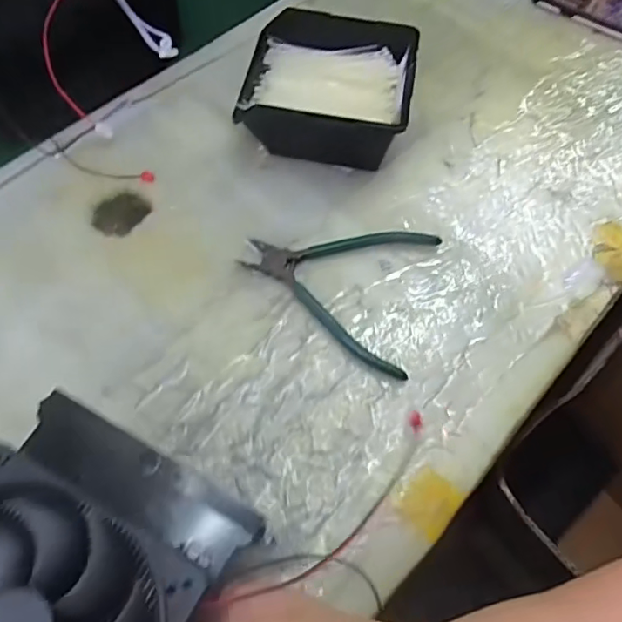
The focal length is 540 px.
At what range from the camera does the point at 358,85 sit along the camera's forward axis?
447 millimetres

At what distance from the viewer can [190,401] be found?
0.36 m

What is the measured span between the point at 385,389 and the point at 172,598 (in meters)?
0.19

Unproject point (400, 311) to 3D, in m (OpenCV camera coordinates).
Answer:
(0.065, 0.000, 0.398)

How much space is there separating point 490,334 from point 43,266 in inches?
13.07

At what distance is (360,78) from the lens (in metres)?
0.45

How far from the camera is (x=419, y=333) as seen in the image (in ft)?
1.28

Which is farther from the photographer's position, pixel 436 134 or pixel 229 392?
pixel 436 134

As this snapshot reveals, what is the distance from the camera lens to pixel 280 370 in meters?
0.37

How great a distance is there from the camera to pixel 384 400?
1.198 ft

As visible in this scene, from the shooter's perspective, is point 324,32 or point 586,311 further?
point 324,32

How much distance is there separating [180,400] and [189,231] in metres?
0.14

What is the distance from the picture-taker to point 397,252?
1.396ft

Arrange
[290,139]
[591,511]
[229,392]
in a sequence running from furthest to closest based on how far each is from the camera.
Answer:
[591,511]
[290,139]
[229,392]

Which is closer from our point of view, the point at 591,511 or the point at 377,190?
the point at 377,190

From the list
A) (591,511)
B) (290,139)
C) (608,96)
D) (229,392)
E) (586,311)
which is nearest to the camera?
(229,392)

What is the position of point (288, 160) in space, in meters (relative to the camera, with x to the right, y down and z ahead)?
(-0.019, -0.126, 0.456)

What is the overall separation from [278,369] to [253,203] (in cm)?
14.3

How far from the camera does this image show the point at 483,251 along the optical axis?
0.42 meters

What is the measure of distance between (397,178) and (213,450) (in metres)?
0.27

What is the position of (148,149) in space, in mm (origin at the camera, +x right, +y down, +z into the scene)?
(-135, -134, 448)

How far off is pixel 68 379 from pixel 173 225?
0.14 meters

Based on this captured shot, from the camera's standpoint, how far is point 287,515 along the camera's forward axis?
0.33 meters
